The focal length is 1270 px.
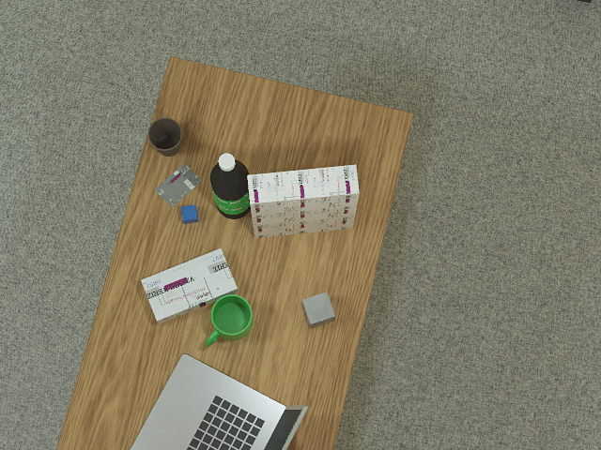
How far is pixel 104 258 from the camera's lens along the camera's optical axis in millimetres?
3341

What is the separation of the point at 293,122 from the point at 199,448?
2.317 ft

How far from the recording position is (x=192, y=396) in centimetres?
253.5

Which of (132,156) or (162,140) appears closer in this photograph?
(162,140)

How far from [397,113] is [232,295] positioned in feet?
1.755

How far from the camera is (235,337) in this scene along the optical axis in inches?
99.49

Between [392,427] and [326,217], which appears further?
[392,427]

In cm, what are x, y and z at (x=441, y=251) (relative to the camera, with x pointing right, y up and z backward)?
(37.3, -7.1, -334.9)

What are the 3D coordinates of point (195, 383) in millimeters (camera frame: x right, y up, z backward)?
(-209, -318, -2540)

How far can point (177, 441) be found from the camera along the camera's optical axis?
2.514 meters

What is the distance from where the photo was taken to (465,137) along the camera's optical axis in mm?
3422

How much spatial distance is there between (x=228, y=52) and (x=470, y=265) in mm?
876

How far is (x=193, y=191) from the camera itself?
264.5cm

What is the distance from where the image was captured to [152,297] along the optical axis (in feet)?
8.371

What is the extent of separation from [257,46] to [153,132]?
93.1 centimetres

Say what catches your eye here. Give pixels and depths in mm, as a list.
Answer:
- cube [190, 214]: 2603 mm
- box [189, 286]: 2557 mm

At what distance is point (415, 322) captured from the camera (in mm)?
3304

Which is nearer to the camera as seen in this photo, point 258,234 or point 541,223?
point 258,234
